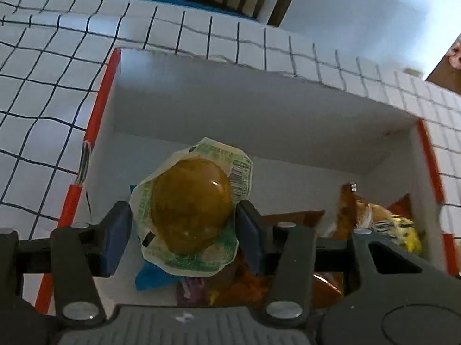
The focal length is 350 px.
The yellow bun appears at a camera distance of 133 millimetres.
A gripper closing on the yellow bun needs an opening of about 35 millimetres.
